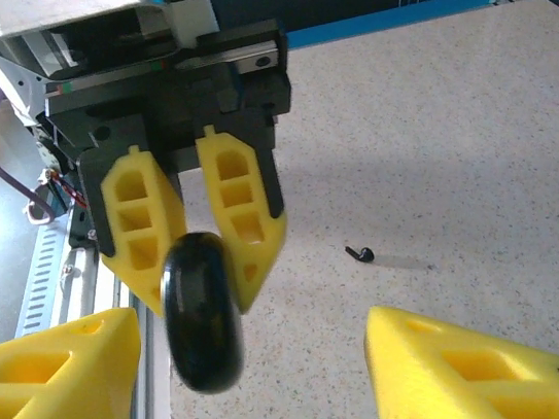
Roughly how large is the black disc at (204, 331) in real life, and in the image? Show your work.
Real size ≈ 4.7 cm
Edge pixels: (186, 233), (216, 392)
Size in pixels = √((216 - 186)² + (392 - 233)²) = 162 px
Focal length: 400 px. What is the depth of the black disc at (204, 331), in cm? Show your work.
Distance from the camera = focal length · real size / size in pixels = 400 · 4.7 / 162 = 11.6 cm
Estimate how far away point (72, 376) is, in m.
0.062
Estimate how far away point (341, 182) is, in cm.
50.9
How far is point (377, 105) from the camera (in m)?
0.595
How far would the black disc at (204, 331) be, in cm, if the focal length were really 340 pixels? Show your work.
Distance from the camera = focal length · real size / size in pixels = 340 · 4.7 / 162 = 9.9 cm
